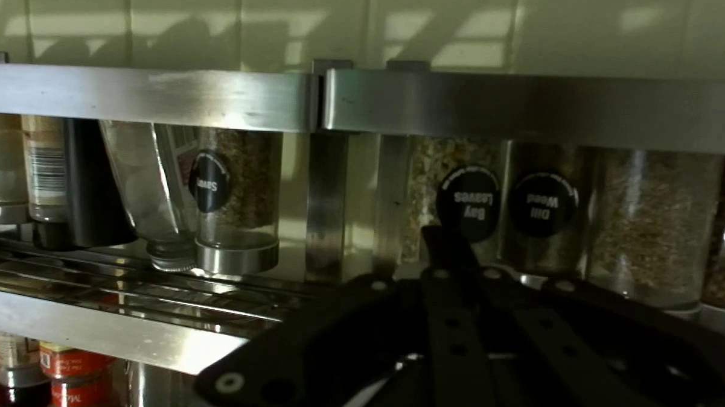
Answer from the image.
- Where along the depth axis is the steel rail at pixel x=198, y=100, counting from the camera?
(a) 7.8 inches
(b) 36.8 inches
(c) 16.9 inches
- (a)
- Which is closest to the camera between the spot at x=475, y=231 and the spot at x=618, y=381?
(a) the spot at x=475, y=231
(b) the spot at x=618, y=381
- (b)
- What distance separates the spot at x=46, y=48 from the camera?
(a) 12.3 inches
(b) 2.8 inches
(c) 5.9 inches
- (a)
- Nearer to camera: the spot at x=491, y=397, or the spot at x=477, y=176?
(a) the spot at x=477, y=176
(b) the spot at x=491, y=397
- (b)
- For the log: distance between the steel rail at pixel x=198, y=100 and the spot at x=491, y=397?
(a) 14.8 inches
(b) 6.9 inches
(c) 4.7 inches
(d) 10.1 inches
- (b)
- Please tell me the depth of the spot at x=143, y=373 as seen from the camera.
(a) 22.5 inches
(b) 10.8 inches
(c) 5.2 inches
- (b)
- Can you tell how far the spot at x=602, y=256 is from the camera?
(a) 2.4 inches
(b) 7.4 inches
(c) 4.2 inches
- (b)
